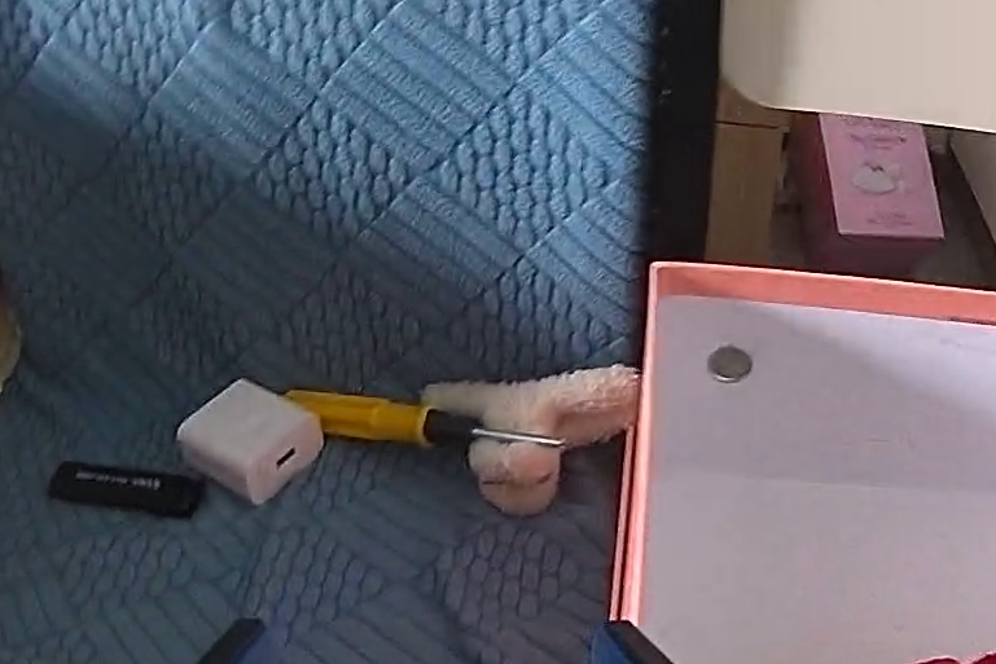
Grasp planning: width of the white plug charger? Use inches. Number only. 2.5
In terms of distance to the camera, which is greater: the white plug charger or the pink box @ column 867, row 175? pink box
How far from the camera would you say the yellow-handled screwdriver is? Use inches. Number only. 18.7
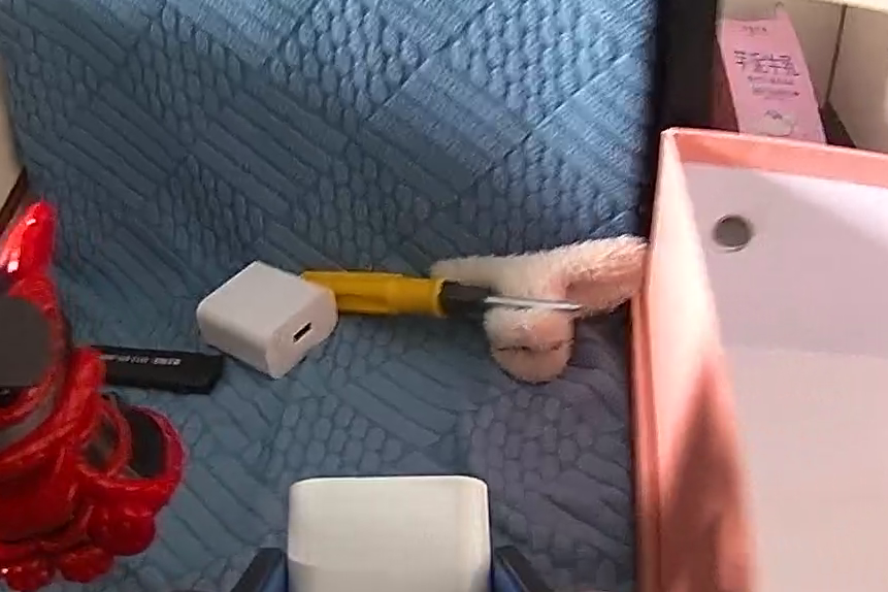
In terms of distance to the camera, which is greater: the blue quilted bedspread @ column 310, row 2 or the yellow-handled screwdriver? yellow-handled screwdriver
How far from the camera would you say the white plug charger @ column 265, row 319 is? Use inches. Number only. 14.7
